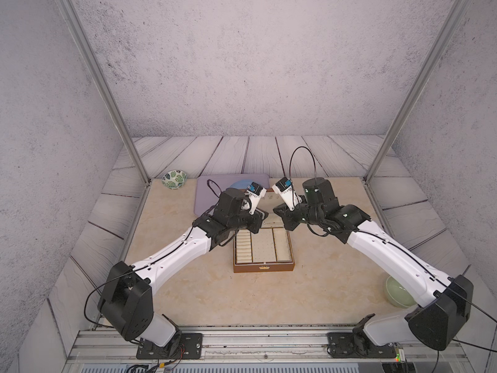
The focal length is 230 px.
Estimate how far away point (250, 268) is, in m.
0.875
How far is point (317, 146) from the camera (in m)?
1.123
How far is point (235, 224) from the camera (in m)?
0.668
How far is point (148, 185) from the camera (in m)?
1.243
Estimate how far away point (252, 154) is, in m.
1.151
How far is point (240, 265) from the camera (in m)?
0.866
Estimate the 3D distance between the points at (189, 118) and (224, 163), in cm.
27.6
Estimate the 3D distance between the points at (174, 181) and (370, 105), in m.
0.965
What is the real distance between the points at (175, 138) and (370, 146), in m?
0.923
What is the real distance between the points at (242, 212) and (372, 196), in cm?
86.8
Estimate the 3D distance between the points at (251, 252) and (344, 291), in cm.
36.8
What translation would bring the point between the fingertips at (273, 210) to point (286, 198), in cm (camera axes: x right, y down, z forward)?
2.7, -3.9, -9.6
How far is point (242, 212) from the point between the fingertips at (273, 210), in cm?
14.0
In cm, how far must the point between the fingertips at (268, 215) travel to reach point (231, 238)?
15.4
